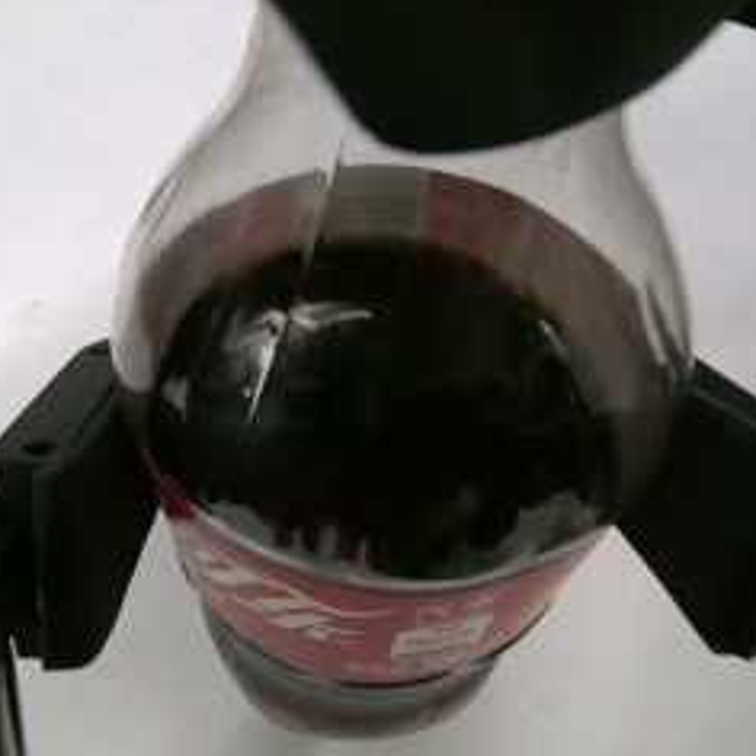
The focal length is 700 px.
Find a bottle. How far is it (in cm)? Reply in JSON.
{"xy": [405, 347], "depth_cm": 6.5}
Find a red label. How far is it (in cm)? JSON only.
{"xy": [363, 635], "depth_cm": 7.9}
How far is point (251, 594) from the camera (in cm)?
8.0
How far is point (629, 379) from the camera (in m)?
0.074
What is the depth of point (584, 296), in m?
0.069
